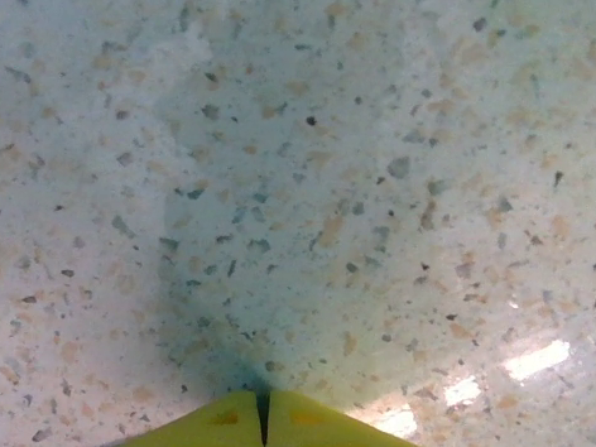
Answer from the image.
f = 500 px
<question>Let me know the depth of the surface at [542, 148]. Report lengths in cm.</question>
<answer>8.0</answer>
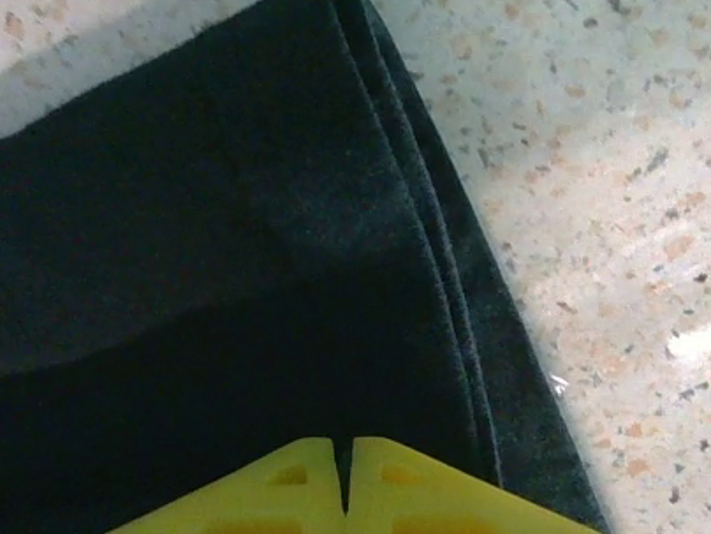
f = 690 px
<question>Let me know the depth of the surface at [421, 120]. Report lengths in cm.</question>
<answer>12.0</answer>
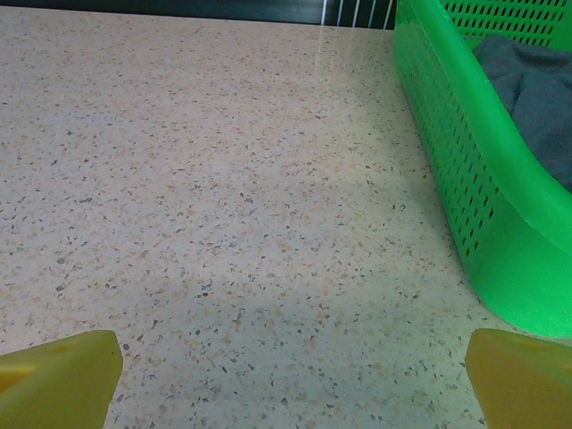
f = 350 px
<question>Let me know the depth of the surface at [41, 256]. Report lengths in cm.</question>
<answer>18.9</answer>
